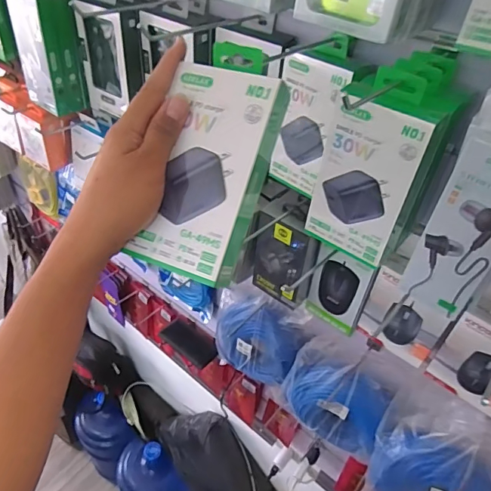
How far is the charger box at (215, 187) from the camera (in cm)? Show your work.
Edge pixels: (237, 71), (177, 273)
True span ~ 17.0 cm
Apparent span = sqrt((237 - 177)**2 + (273 - 71)**2) = 211 px
Focal length ~ 440 px
Depth = focal length * true span / apparent span = 440 * 17.0 / 211 = 35.5 cm
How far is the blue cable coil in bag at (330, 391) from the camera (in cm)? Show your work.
Edge pixels: (289, 370), (383, 416)
True span ~ 16.9 cm
Apparent span = sqrt((383 - 289)**2 + (416 - 370)**2) = 105 px
Depth = focal length * true span / apparent span = 440 * 16.9 / 105 = 70.8 cm
